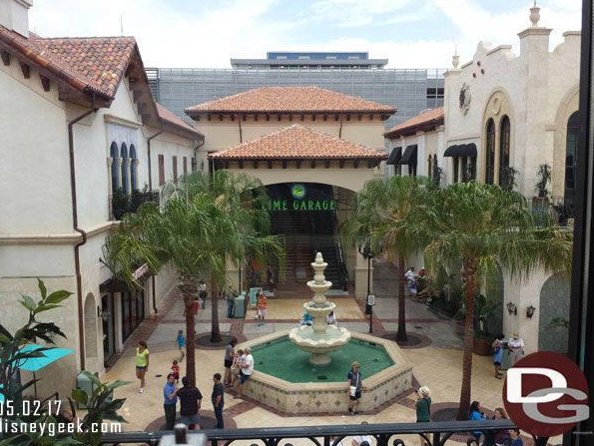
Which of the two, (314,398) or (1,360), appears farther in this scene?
(314,398)

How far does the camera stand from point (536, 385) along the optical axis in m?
2.33

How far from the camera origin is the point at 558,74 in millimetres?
4977

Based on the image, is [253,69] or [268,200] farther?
[268,200]

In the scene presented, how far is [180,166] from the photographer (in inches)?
950

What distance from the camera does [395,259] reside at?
23.0 meters

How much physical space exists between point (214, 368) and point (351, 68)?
10749 mm

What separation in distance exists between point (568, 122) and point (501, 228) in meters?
7.88

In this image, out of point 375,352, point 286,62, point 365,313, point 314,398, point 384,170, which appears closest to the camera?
point 286,62

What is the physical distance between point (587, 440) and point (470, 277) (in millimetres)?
9738

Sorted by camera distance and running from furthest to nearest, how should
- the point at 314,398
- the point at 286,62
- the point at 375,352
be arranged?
the point at 375,352 > the point at 314,398 > the point at 286,62

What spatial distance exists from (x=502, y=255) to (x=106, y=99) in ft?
30.9

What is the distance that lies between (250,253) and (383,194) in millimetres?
4899

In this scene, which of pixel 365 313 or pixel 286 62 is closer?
pixel 286 62

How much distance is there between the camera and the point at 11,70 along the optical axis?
33.5ft

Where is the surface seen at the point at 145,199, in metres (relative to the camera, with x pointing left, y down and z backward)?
(4.68, -0.74, -16.10)

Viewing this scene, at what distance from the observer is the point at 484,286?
468 inches

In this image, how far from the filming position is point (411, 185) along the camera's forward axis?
15864mm

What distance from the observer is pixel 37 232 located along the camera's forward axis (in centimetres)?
1076

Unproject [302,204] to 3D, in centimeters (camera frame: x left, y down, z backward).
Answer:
(-26, -82, -2255)

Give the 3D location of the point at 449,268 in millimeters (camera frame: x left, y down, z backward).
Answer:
(-3671, 1104, -12585)

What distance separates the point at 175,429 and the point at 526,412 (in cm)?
160

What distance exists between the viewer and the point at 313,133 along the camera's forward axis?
23766 millimetres
